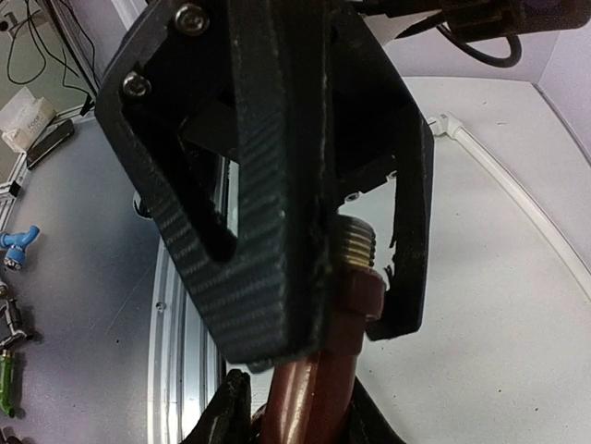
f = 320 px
Q: Find the depth of the spot at pixel (167, 199).
Options: 10.1 cm | 7.1 cm | 20.6 cm | 14.4 cm
A: 7.1 cm
Q: Between the spot at pixel (379, 63) and the spot at pixel (154, 207), which is nearer the lens?
Options: the spot at pixel (379, 63) | the spot at pixel (154, 207)
A: the spot at pixel (154, 207)
Q: Judging from the image, how far is the spot at pixel (324, 62) from the spot at pixel (167, 199)?
Options: 2.6 cm | 4.7 cm | 8.4 cm | 1.4 cm
A: 4.7 cm
Q: Which is the far one, the spot at pixel (281, 230) or the spot at pixel (132, 122)?
Options: the spot at pixel (132, 122) | the spot at pixel (281, 230)
A: the spot at pixel (132, 122)
